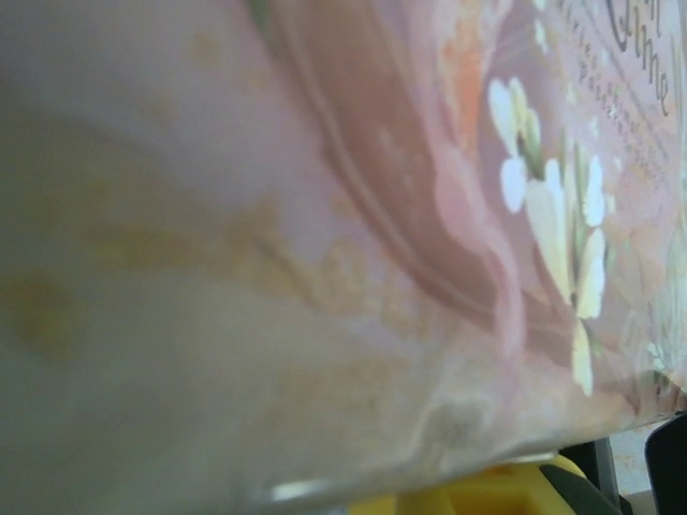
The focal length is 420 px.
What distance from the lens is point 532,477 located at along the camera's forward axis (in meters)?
0.059
